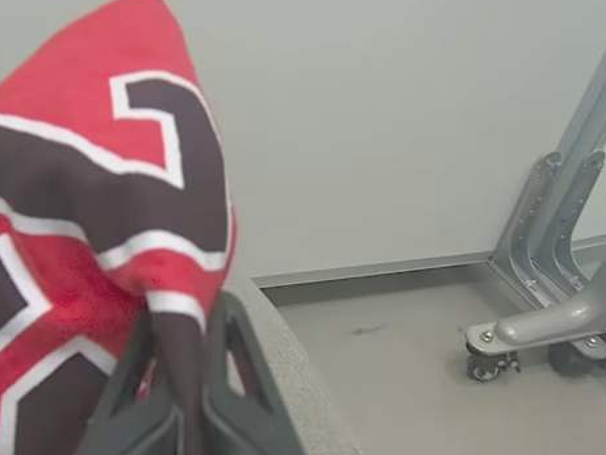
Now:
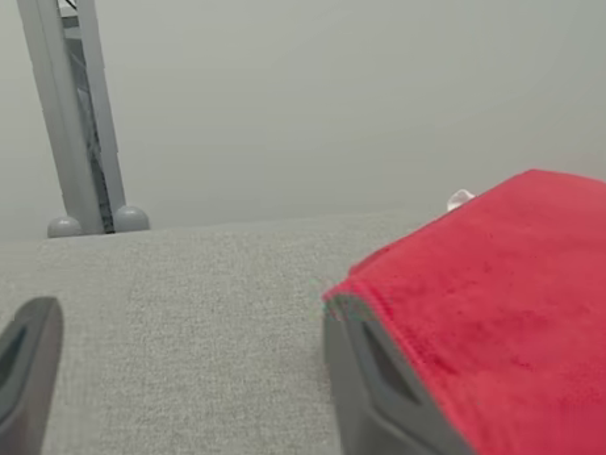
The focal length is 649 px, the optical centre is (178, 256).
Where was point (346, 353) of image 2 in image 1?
moved
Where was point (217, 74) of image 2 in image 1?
out of view
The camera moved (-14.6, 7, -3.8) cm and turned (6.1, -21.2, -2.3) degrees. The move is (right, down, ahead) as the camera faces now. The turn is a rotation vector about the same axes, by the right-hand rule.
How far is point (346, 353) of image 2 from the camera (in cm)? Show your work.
In image 1: it moved, so can't triangulate
Estimated depth ≈ 9.5 cm
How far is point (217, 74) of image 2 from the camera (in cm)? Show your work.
In image 1: out of view, so can't triangulate
Estimated depth ≈ 65.8 cm
